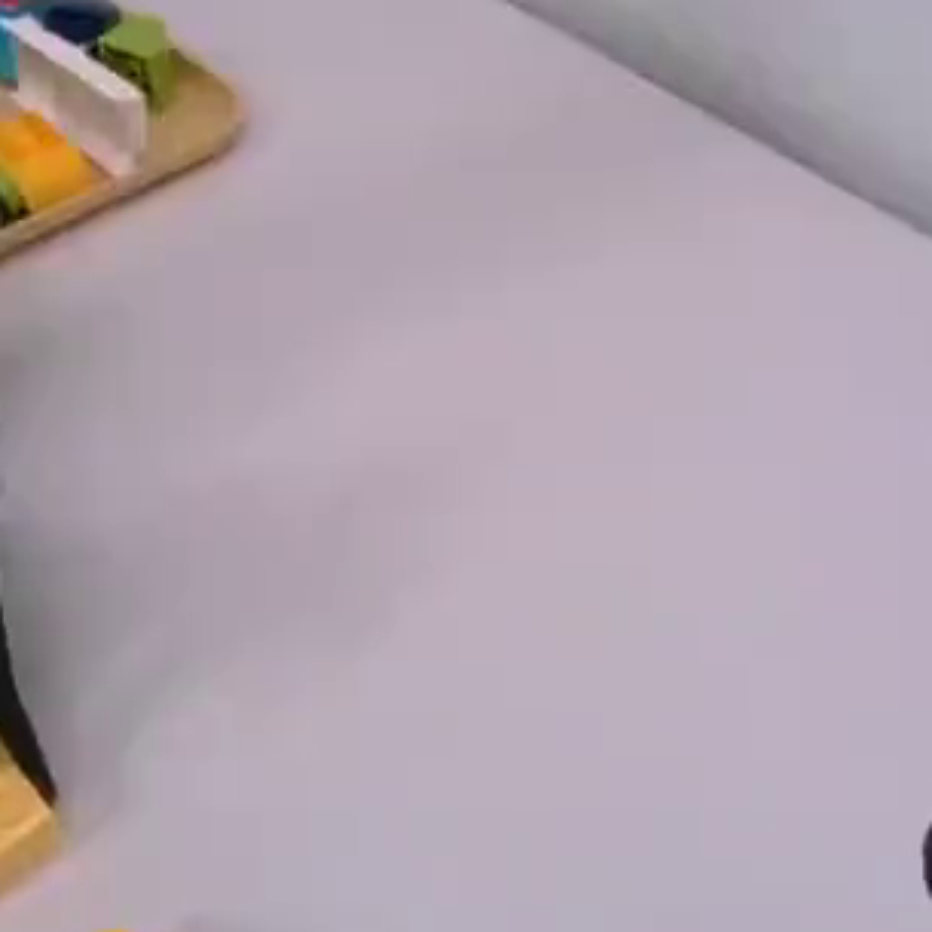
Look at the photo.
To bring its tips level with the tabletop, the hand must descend 8.9 inches.
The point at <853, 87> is 1.1 inches above the tabletop.
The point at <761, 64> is 0.7 inches above the tabletop.
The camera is 12.5 inches above the tabletop.
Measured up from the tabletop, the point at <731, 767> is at 0.0 inches.
